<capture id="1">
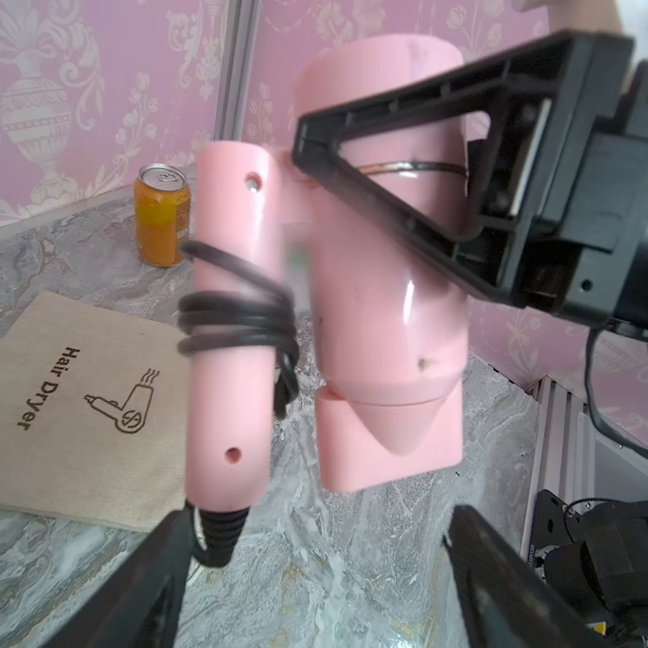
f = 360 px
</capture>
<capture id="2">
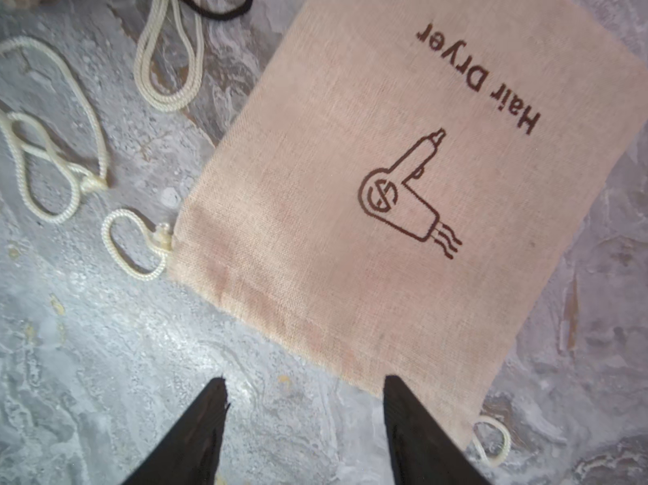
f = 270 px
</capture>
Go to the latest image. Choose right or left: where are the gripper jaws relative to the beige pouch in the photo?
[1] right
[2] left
2

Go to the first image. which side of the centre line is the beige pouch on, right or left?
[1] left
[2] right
1

